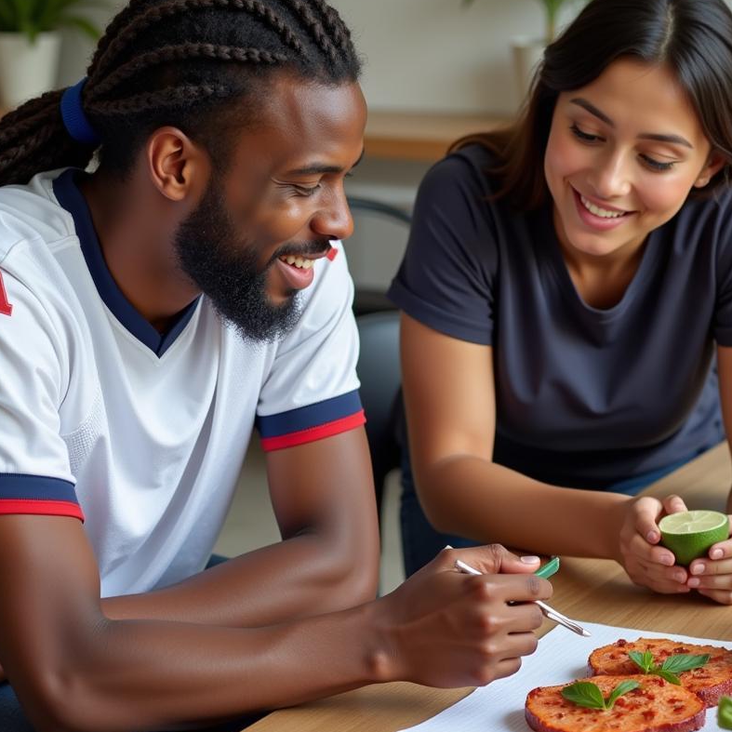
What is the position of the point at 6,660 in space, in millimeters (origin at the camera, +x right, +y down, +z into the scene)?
(-309, 253, 1189)

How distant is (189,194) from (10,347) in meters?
0.24

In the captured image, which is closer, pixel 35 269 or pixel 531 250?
pixel 35 269

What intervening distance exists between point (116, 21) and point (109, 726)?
705 mm

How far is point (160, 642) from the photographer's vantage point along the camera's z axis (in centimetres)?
120

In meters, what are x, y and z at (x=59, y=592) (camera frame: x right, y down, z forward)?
(-0.26, 0.19, 1.18)

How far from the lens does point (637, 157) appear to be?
1712mm

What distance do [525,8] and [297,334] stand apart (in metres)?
2.98

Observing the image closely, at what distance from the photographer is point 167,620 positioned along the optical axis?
1277 mm

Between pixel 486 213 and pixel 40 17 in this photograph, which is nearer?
pixel 486 213

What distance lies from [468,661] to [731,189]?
0.94 m

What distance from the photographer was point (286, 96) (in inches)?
52.2

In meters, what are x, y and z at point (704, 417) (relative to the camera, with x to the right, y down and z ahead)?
(0.52, 0.08, 2.13)

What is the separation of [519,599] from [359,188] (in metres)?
3.39

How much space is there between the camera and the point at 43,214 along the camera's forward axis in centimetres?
141

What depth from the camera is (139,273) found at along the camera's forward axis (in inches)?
56.4

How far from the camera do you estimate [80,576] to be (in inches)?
47.4

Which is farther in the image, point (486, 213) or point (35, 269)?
point (486, 213)

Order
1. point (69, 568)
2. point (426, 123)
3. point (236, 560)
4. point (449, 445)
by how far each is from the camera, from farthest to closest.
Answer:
1. point (426, 123)
2. point (449, 445)
3. point (236, 560)
4. point (69, 568)

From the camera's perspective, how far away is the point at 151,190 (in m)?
1.40

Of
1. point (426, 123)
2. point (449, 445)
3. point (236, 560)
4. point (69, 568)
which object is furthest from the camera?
point (426, 123)

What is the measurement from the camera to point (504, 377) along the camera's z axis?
1912mm

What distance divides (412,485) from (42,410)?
962 millimetres
